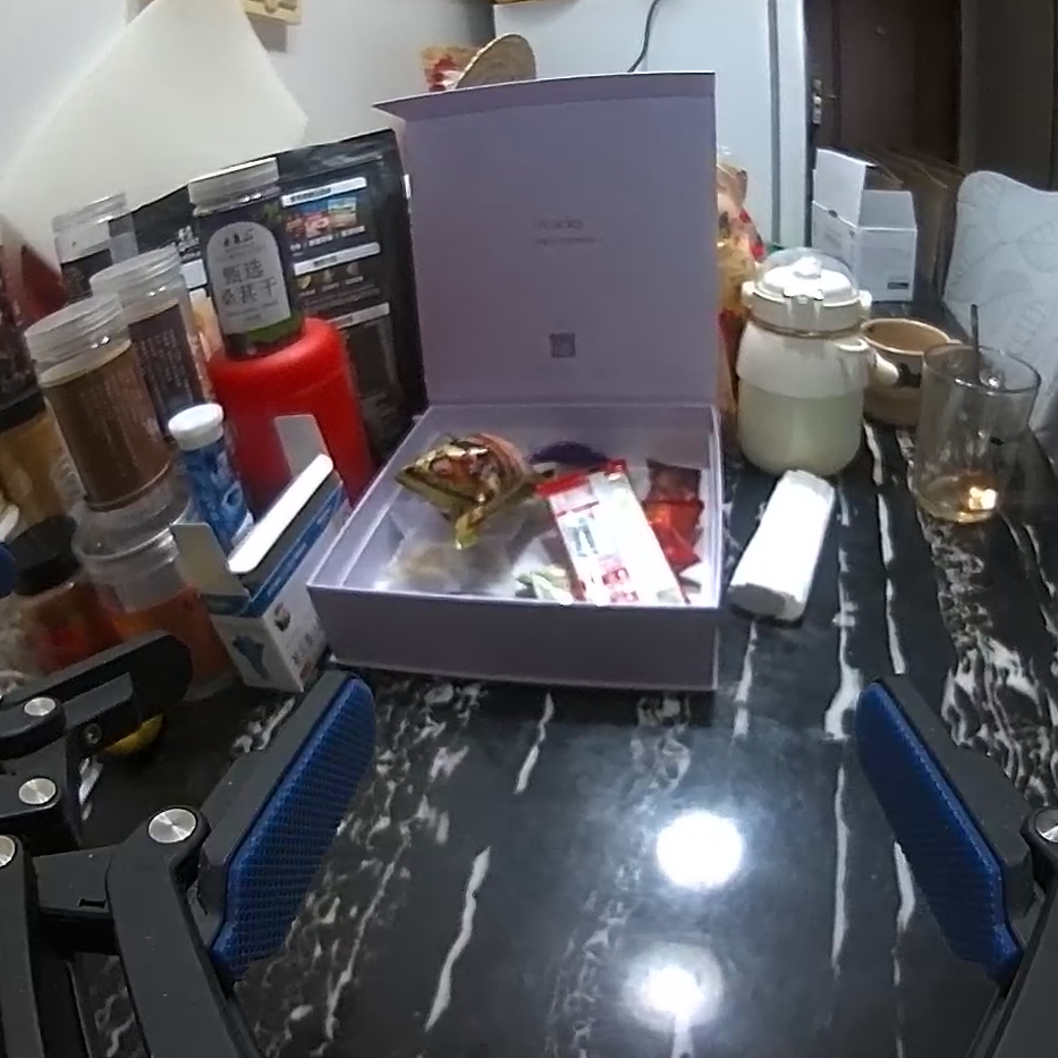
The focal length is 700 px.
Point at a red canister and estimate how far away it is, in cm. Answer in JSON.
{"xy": [291, 404], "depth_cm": 39.7}
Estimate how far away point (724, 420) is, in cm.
52.9
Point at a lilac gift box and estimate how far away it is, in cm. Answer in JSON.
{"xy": [518, 653], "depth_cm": 35.1}
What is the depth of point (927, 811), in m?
0.090
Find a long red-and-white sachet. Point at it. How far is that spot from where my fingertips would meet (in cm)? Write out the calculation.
Where the fingertips would meet: at (622, 677), depth ≈ 12.9 cm
Long red-and-white sachet: at (609, 551), depth ≈ 40.2 cm
Ahead = object depth - fingertip depth = 40.2 - 12.9 = 27.3 cm
Right of the fingertips ≈ -0.5 cm
Down from the fingertips ≈ 0.2 cm
Distance = √(ahead² + right² + down²) = √(27.3² + (-0.5)² + 0.2²) = 27.3 cm
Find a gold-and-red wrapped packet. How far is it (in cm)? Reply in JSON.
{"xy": [467, 477], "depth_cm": 39.9}
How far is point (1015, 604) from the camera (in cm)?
38.1
